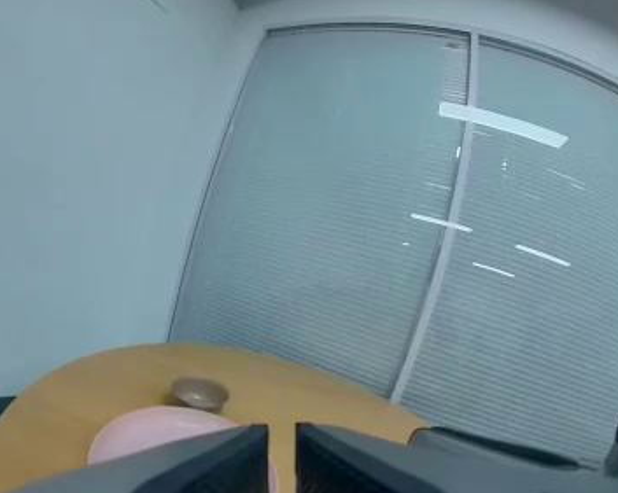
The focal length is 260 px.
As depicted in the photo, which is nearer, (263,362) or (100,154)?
(263,362)

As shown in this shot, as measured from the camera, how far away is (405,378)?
798 mm

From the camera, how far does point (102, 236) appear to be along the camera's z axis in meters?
0.88

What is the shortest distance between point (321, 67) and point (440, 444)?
146.1 cm

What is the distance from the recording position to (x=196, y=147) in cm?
119.4

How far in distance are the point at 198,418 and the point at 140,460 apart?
1.196ft

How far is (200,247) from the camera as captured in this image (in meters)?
1.18

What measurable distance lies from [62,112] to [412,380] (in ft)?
5.15

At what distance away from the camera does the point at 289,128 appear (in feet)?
3.84

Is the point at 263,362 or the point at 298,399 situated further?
the point at 263,362

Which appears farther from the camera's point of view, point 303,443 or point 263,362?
point 263,362

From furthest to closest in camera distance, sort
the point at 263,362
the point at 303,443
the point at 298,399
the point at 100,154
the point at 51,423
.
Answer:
the point at 100,154, the point at 263,362, the point at 298,399, the point at 51,423, the point at 303,443

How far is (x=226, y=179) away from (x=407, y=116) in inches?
32.35

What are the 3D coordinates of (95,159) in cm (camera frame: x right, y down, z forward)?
(-81.5, -38.0, 84.5)

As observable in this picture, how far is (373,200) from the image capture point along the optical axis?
1.00 meters

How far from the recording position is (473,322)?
2.584 feet

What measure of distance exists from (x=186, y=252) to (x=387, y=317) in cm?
94.0

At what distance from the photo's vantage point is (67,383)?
29.8cm

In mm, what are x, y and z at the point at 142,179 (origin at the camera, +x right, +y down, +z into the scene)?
(-696, -315, 1007)

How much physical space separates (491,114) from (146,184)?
1.42 metres

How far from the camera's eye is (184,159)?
3.777 ft

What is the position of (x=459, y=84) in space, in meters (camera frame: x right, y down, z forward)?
(0.624, -0.688, 0.987)

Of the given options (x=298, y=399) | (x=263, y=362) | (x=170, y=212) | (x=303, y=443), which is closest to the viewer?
(x=303, y=443)
